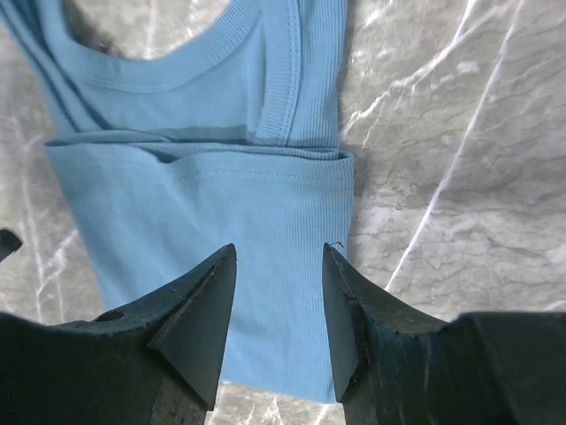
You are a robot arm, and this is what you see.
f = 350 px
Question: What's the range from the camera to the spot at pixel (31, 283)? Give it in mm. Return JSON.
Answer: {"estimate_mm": 331}

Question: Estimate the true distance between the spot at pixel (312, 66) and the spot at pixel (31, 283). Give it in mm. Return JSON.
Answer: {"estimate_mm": 335}

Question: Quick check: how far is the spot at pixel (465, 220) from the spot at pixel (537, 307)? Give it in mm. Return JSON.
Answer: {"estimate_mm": 65}

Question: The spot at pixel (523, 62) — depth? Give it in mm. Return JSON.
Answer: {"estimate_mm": 153}

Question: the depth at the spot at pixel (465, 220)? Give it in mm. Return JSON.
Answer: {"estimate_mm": 186}

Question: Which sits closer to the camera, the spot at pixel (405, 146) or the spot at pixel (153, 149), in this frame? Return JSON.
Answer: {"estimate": "spot at pixel (405, 146)"}

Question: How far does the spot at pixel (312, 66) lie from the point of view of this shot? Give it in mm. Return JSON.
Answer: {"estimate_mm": 177}

